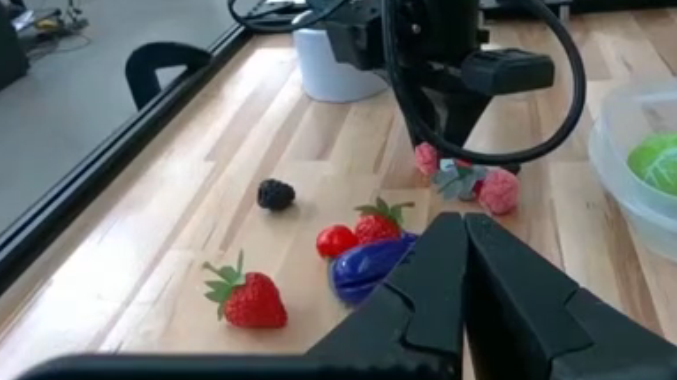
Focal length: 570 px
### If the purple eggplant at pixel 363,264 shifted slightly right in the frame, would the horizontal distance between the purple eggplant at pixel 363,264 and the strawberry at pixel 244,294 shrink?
no

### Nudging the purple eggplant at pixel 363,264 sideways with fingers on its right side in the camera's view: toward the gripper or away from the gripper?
away from the gripper

